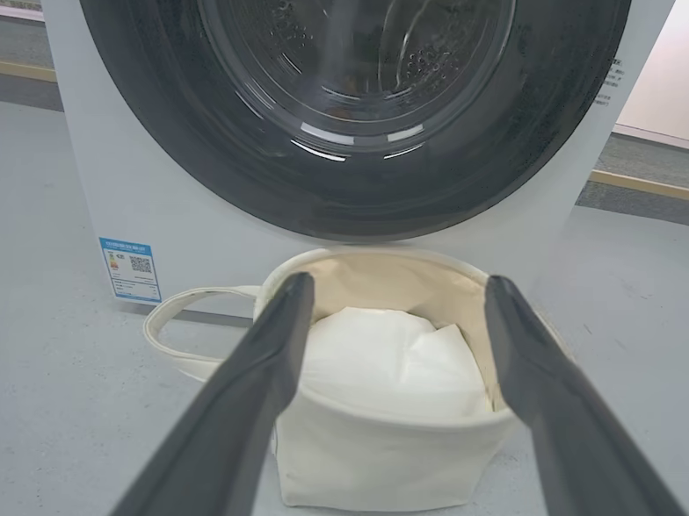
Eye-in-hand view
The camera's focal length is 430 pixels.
The camera is separated from pixel 2,415 by 58.2 centimeters.
From the camera's viewpoint, the closer of pixel 154,146 and pixel 32,403 is pixel 154,146.
The distance between the lens and pixel 450,29 is 40.5 centimeters.
